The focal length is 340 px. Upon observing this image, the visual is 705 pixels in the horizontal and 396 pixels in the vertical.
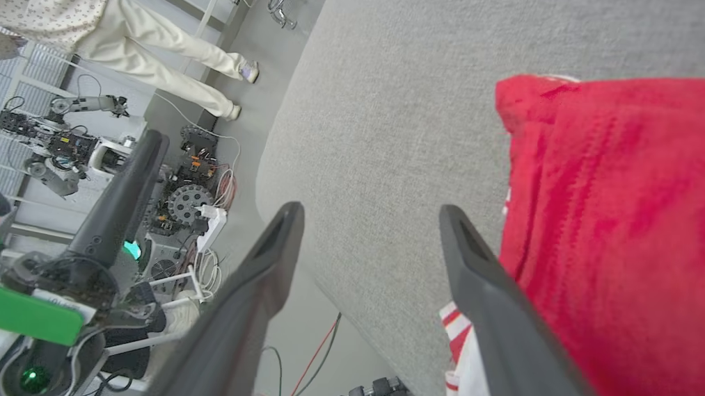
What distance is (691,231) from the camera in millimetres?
93

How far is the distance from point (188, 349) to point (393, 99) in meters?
0.250

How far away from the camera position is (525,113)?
0.125 m

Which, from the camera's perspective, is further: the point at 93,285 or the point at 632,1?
the point at 93,285

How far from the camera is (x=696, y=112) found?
0.321 ft

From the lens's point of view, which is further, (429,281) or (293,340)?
(293,340)

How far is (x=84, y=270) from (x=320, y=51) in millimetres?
356

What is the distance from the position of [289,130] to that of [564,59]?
337 mm

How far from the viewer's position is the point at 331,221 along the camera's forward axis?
322 mm

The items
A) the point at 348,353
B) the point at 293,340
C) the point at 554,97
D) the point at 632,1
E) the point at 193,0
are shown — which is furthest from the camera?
the point at 193,0

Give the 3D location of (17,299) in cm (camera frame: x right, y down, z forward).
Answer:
(-17.1, 5.2, 17.1)

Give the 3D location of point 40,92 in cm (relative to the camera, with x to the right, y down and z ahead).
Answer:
(-216.2, -73.4, 227.7)

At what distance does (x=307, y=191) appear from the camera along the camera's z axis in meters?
0.371

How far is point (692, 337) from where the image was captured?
0.292ft

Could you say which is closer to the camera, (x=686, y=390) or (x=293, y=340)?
(x=686, y=390)

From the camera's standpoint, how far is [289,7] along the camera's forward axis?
6.739ft

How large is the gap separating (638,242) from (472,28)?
7.09 inches

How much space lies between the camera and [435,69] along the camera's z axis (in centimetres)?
24.6

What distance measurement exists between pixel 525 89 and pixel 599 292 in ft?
0.249

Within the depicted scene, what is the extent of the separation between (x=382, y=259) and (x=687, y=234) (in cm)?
18.4

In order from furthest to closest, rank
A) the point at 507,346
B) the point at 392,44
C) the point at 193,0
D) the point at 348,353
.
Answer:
the point at 193,0, the point at 348,353, the point at 392,44, the point at 507,346

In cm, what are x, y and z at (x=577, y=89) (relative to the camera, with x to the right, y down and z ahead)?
(7.9, -3.8, 11.5)

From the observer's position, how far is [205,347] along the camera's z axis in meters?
0.065
